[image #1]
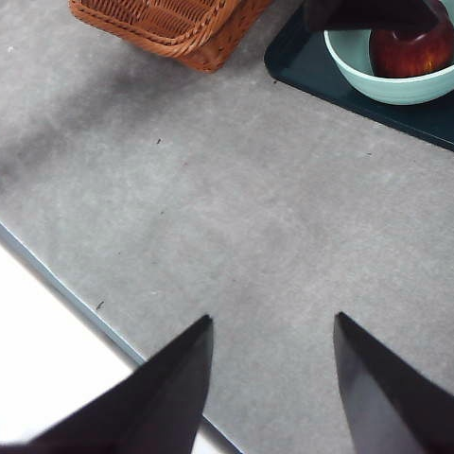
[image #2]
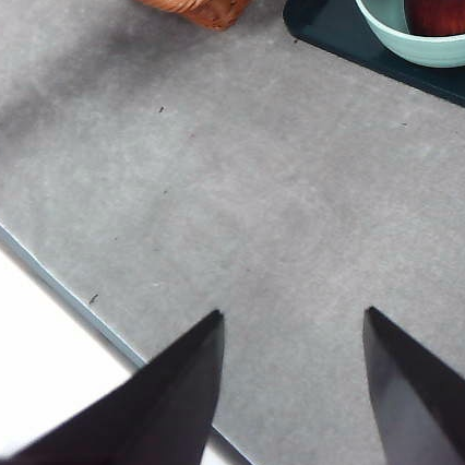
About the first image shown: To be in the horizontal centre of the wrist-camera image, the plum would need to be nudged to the left.
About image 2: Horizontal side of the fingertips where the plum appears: right
